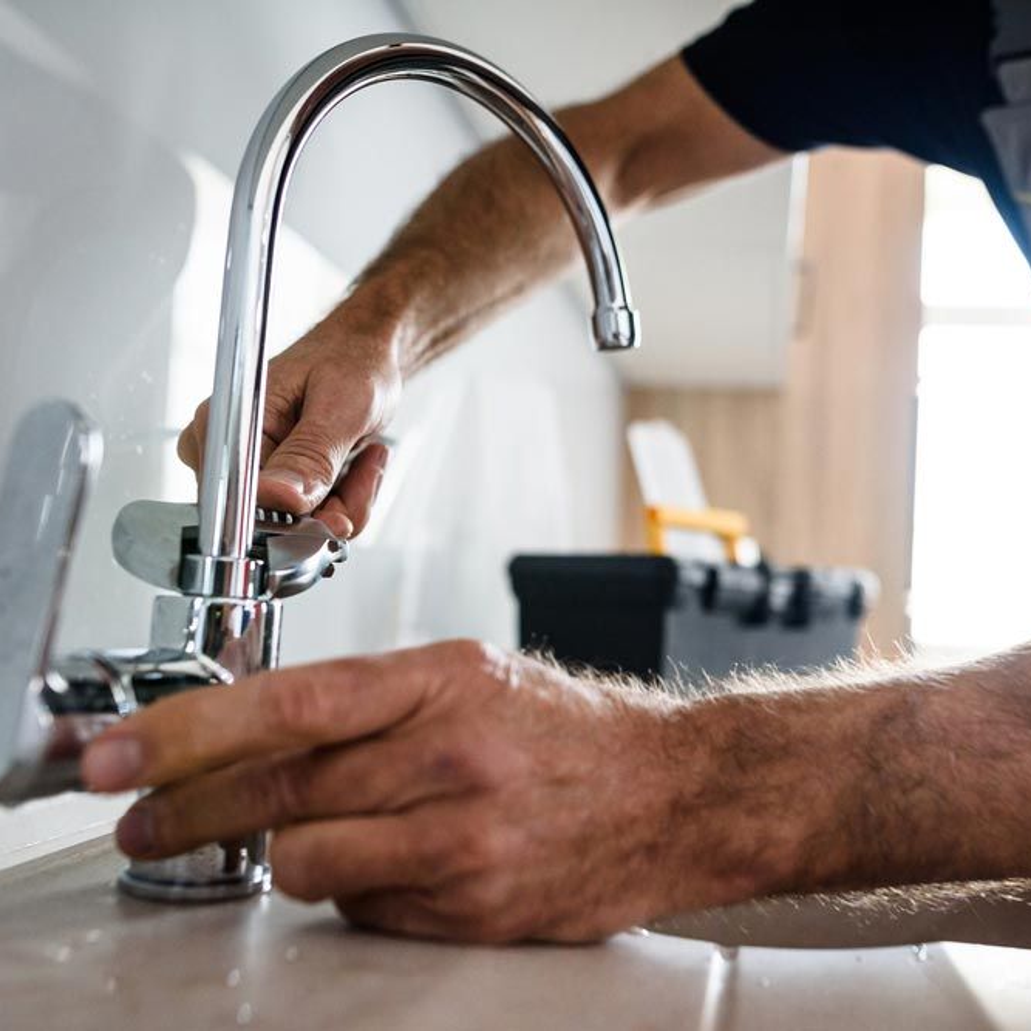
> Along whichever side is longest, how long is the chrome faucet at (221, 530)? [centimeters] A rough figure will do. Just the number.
31
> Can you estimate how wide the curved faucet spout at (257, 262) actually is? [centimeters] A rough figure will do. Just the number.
15
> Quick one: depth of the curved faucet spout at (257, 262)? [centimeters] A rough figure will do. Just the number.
70
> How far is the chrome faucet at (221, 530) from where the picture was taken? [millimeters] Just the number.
681
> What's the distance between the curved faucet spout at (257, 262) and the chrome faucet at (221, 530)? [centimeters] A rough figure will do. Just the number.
10
